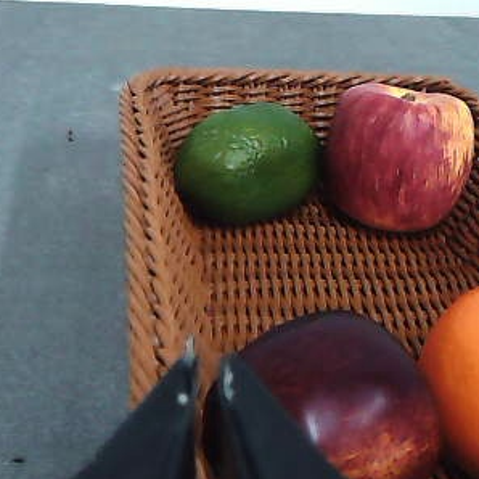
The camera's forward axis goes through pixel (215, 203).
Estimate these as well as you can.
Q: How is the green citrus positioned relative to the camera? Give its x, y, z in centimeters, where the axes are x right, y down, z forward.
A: (1.5, -1.9, 33.9)
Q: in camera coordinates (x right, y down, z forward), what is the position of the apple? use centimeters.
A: (8.5, -2.1, 33.6)
